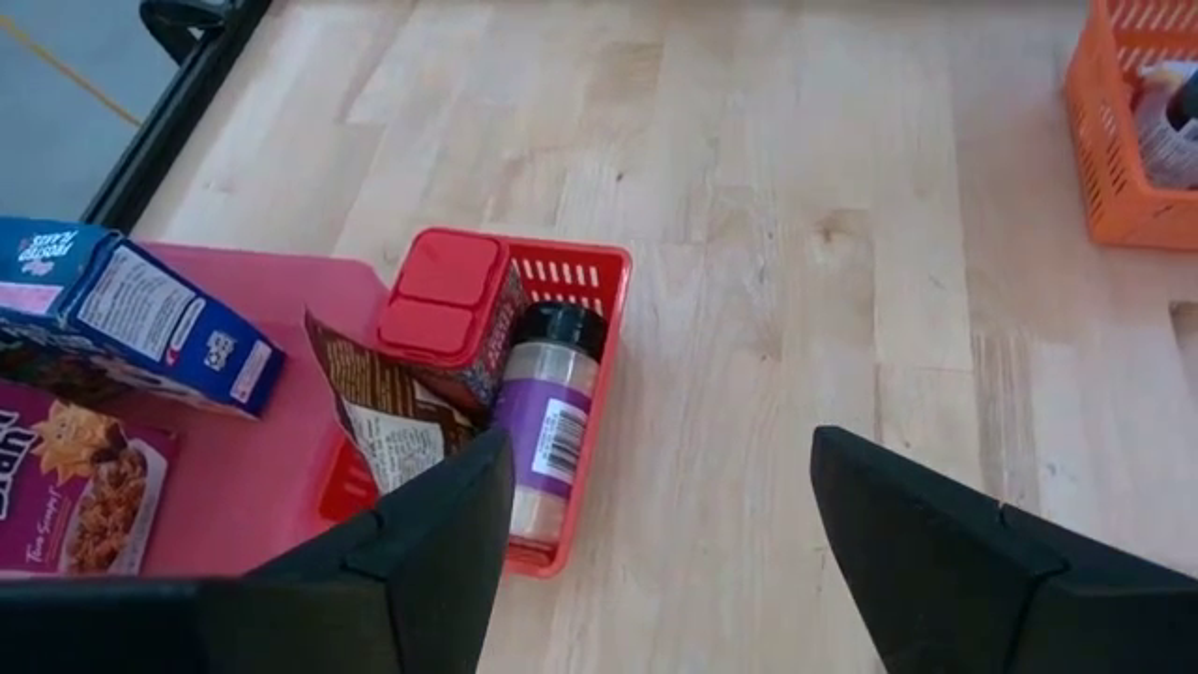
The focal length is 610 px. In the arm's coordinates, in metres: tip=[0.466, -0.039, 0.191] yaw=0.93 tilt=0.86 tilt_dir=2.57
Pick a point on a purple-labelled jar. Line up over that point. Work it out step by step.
Purple-labelled jar: at (543, 409)
Where the gripper would land: (665, 590)
Offset right in the picture: about -0.050 m
Offset up in the picture: about 0.070 m
Picture right, in the arm's axes = (cos(yaw), sin(yaw)) = (cos(0.93), sin(0.93)) = (0.598, 0.802)
Picture up, in the arm's axes = (-sin(yaw), cos(yaw)) = (-0.802, 0.598)
Move = offset right * picture right + offset up * picture up = -0.050 * (0.598, 0.802) + 0.070 * (-0.802, 0.598) = (-0.086, 0.002) m
New position = tip + move = (0.466, -0.039) + (-0.086, 0.002) = (0.380, -0.037) m
Distance to move = sqrt((-0.086)^2 + 0.002^2) = 0.086 m
Lined up before the move (within 0.02 m)? 0.086 >= 0.02, so no
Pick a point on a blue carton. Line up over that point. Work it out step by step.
Blue carton: at (102, 309)
Where the gripper would land: (665, 590)
Offset right in the picture: about -0.224 m
Offset up in the picture: about 0.096 m
Picture right, in the arm's axes = (cos(yaw), sin(yaw)) = (cos(0.93), sin(0.93)) = (0.598, 0.802)
Picture up, in the arm's axes = (-sin(yaw), cos(yaw)) = (-0.802, 0.598)
Move = offset right * picture right + offset up * picture up = -0.224 * (0.598, 0.802) + 0.096 * (-0.802, 0.598) = (-0.211, -0.122) m
New position = tip + move = (0.466, -0.039) + (-0.211, -0.122) = (0.255, -0.161) m
Distance to move = sqrt((-0.211)^2 + (-0.122)^2) = 0.244 m
Lined up before the move (within 0.02 m)? 0.244 >= 0.02, so no
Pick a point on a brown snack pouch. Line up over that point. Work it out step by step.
Brown snack pouch: at (405, 429)
Where the gripper would land: (665, 590)
Offset right in the picture: about -0.103 m
Offset up in the picture: about 0.054 m
Picture right, in the arm's axes = (cos(yaw), sin(yaw)) = (cos(0.93), sin(0.93)) = (0.598, 0.802)
Picture up, in the arm's axes = (-sin(yaw), cos(yaw)) = (-0.802, 0.598)
Move = offset right * picture right + offset up * picture up = -0.103 * (0.598, 0.802) + 0.054 * (-0.802, 0.598) = (-0.105, -0.050) m
New position = tip + move = (0.466, -0.039) + (-0.105, -0.050) = (0.361, -0.089) m
Distance to move = sqrt((-0.105)^2 + (-0.050)^2) = 0.116 m
Lined up before the move (within 0.02 m)? 0.116 >= 0.02, so no
